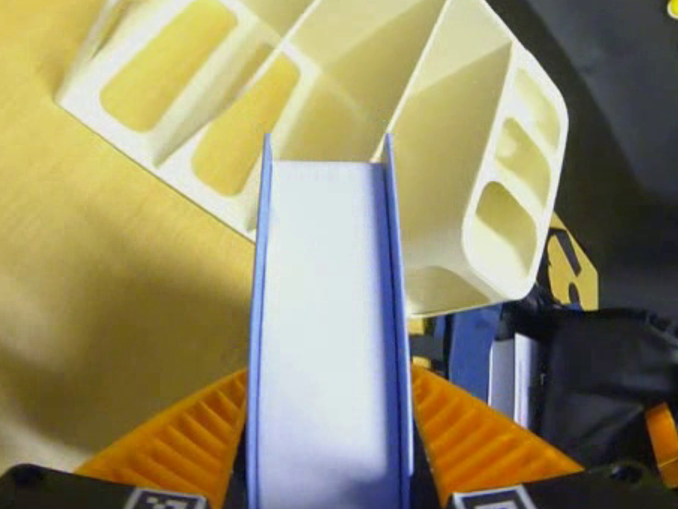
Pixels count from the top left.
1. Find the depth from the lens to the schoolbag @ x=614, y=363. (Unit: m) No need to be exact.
0.44 m
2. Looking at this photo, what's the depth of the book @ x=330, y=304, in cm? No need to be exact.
12 cm
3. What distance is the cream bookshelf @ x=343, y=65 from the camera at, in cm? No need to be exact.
41 cm
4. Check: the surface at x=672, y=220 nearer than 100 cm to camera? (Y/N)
Y
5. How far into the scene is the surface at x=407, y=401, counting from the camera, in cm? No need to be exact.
11 cm
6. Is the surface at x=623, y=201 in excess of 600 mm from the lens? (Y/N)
Y
